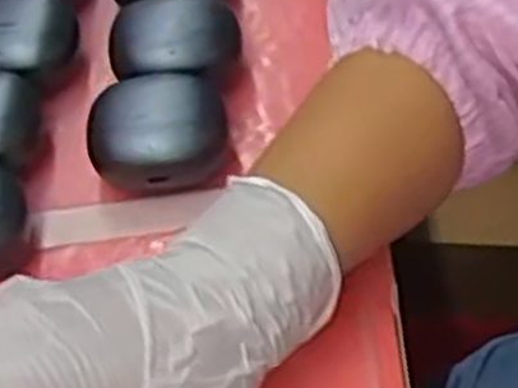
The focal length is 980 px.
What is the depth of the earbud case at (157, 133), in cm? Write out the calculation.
Edges: (87, 133), (228, 133)
Physical size ≈ 5.8 cm
Apparent size = 228 - 87 = 141 px
Distance = focal length × physical size / apparent size = 980 × 5.8 / 141 = 40.3 cm
